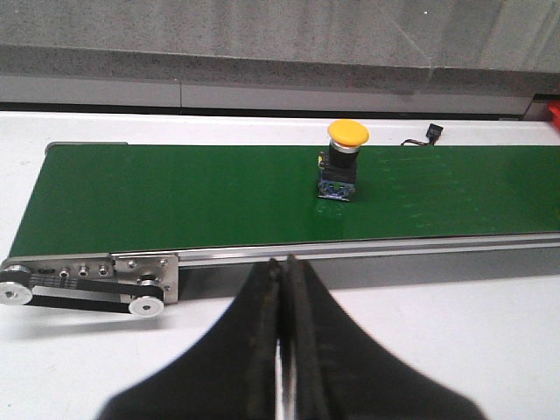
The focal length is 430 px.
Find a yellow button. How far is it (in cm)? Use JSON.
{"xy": [348, 133], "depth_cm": 40.4}
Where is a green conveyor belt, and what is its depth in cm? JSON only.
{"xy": [103, 197], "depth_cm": 39.5}
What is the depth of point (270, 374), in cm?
7.4
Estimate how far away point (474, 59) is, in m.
0.691
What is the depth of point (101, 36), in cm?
58.7
